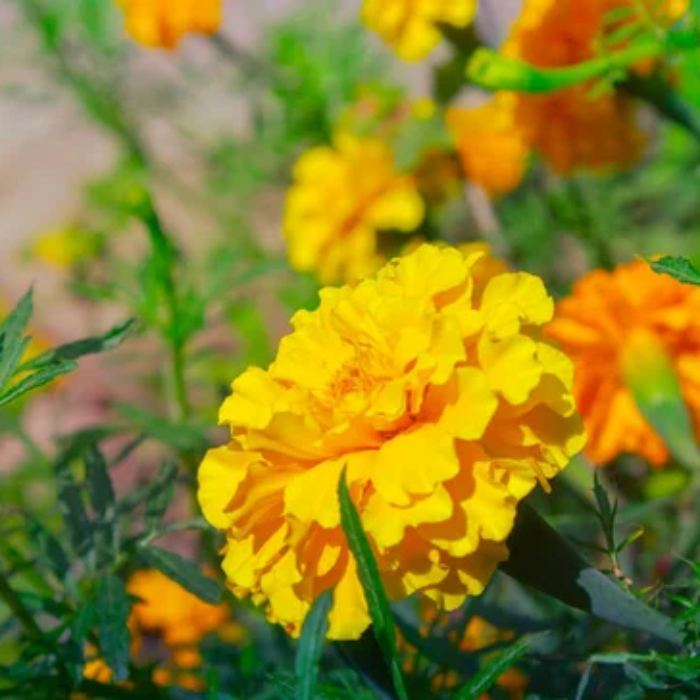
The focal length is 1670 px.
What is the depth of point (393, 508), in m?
0.284
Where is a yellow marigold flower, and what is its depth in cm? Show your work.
Position in the image: (395, 433)
Edges: (237, 591), (545, 291)
Span in the image = sqrt((545 - 237)^2 + (591 - 291)^2) = 430 px
Real span ≈ 7.6 cm
Depth = focal length * real span / span in the image = 1670 * 7.6 / 430 = 29.5 cm
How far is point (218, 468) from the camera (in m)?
0.301
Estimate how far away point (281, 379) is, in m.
0.304
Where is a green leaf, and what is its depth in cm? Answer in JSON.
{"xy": [375, 599], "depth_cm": 26.7}
